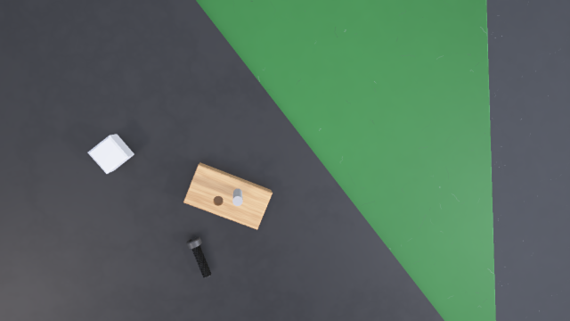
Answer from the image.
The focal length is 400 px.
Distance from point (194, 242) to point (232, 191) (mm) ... 54
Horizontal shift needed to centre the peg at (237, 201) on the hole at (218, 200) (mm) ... 17
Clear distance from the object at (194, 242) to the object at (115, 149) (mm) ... 84
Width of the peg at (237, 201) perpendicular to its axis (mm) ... 8
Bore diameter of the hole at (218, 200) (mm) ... 8
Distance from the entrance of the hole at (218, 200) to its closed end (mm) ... 8
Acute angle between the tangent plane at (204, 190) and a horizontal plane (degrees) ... 0
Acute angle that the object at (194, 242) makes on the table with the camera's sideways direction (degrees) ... 71
